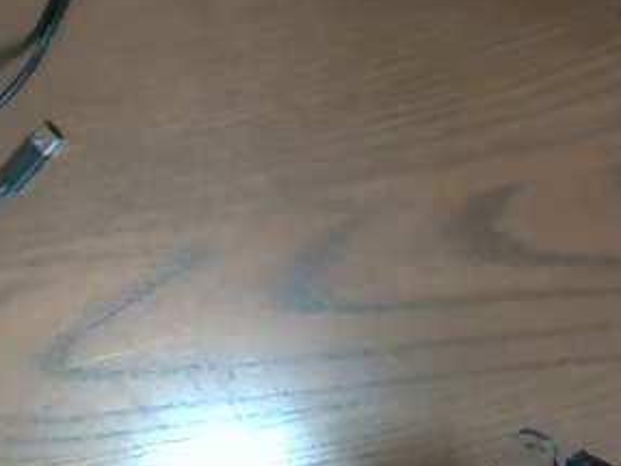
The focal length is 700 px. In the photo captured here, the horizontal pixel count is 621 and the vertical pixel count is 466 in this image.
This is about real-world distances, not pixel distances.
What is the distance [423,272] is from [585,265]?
7.7cm

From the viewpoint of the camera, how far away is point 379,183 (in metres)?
0.371

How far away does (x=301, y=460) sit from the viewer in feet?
1.231

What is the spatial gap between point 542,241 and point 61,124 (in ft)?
0.837

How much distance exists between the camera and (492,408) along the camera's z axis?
375 millimetres

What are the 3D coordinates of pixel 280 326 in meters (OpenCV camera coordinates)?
(-0.017, 0.049, 0.373)

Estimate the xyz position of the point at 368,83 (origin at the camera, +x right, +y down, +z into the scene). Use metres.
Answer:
(0.027, -0.075, 0.369)

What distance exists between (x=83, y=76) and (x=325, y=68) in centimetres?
12.8

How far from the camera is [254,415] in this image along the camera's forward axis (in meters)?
0.374

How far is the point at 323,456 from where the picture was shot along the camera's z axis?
1.231ft

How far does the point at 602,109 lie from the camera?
0.371 metres

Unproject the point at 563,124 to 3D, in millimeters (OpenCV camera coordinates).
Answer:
(120, -52, 370)

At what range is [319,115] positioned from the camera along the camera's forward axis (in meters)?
0.370

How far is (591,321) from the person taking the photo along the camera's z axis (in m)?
0.373

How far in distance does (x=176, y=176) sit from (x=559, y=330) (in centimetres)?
20.9

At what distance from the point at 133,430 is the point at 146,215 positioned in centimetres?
11.9

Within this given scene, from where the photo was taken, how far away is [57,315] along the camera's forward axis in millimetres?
372

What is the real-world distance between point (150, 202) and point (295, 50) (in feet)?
0.355
